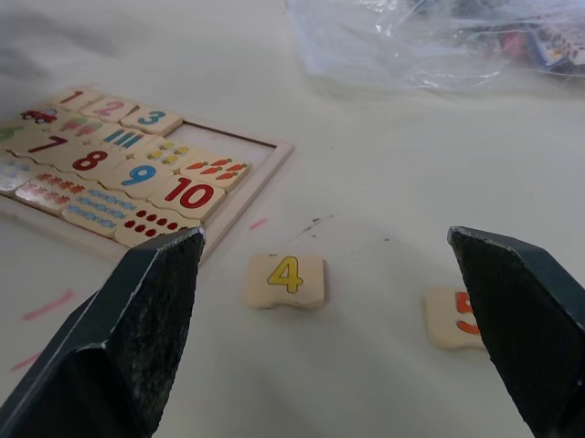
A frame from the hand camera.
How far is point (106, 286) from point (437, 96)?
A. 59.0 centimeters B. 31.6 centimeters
B. 31.6 centimeters
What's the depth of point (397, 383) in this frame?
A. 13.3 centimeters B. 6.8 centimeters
A. 13.3 centimeters
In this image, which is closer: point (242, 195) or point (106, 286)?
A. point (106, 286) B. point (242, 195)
A. point (106, 286)
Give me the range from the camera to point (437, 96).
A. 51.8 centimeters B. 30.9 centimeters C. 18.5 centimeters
B. 30.9 centimeters
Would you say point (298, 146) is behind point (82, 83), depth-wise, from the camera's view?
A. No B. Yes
A. No
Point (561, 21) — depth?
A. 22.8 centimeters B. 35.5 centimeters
B. 35.5 centimeters
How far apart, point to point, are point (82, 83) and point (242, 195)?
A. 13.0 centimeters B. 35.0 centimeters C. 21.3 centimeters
C. 21.3 centimeters
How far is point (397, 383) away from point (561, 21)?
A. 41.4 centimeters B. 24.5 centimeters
A. 41.4 centimeters
